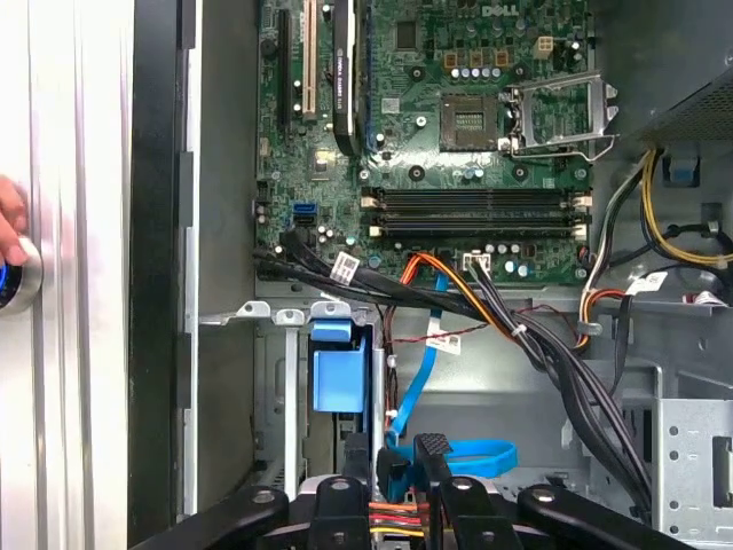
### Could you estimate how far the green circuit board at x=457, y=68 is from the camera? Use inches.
roughly 13.0 in

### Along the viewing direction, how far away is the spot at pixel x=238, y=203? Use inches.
roughly 11.9 in

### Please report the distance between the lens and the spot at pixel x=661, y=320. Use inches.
roughly 9.4 in

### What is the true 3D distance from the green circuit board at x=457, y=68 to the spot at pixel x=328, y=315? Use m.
roughly 0.233 m

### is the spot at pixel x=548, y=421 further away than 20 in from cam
nope

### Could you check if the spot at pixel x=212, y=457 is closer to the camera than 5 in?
nope

